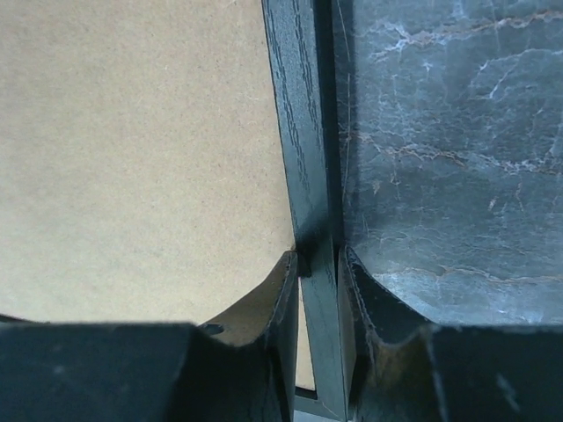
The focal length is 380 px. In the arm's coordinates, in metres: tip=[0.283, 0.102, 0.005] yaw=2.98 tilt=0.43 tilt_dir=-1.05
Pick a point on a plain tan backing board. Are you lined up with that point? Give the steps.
Plain tan backing board: pixel (121, 224)
Where the gripper would land: (320, 253)
Gap right in the image ≈ -0.096 m
Gap up in the image ≈ -0.003 m
Image right, in the arm's axes = (cos(yaw), sin(yaw)) = (cos(2.98), sin(2.98)) = (-0.987, 0.161)
Image up, in the arm's axes = (-sin(yaw), cos(yaw)) = (-0.161, -0.987)
Move = gap right × image right + gap up × image up = -0.096 × (-0.987, 0.161) + (-0.003) × (-0.161, -0.987) = (0.095, -0.012) m
Target = tip + move = (0.283, 0.102) + (0.095, -0.012) = (0.378, 0.090) m
Length of the move = √(0.095² + (-0.012)²) = 0.096 m
Lined up (within 0.02 m)? 0.096 ≥ 0.02, so no
